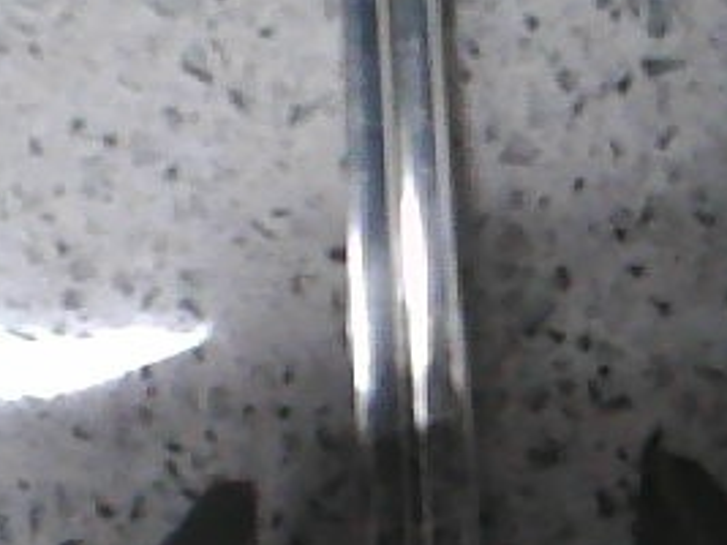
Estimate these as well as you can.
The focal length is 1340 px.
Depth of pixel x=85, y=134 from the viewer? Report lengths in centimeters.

~12.4 cm

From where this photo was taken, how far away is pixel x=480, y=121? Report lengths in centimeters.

~12.1 cm

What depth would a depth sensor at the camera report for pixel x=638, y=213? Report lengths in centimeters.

~12.1 cm

